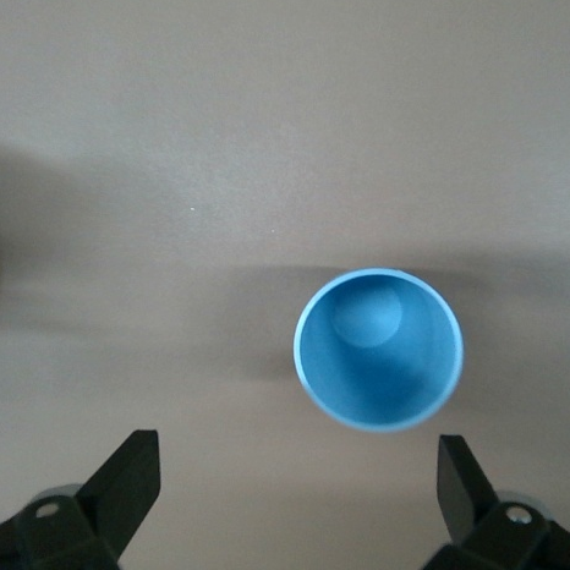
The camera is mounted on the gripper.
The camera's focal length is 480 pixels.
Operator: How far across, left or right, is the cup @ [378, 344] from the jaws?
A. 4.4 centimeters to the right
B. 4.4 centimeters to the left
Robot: A. 4.4 centimeters to the right
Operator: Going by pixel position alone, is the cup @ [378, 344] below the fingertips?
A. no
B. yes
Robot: A. no
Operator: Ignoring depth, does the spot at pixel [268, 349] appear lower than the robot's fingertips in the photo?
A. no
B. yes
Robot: A. no
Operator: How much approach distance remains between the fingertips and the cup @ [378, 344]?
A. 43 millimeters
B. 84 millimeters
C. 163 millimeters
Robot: C. 163 millimeters
